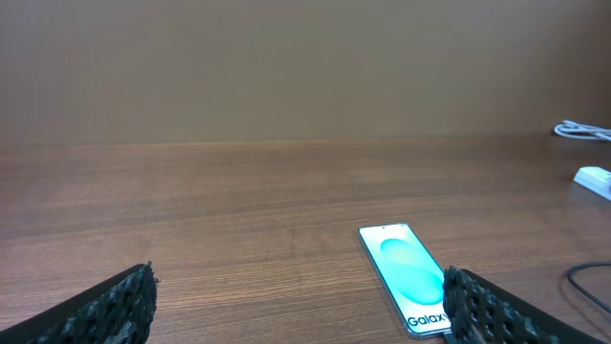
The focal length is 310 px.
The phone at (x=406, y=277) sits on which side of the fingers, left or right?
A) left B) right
B) right
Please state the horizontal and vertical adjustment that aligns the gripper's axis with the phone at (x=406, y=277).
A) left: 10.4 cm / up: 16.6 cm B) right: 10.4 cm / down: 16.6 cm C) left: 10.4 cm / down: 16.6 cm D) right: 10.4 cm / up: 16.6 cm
B) right: 10.4 cm / down: 16.6 cm
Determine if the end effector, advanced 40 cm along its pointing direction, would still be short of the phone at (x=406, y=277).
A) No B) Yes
A) No
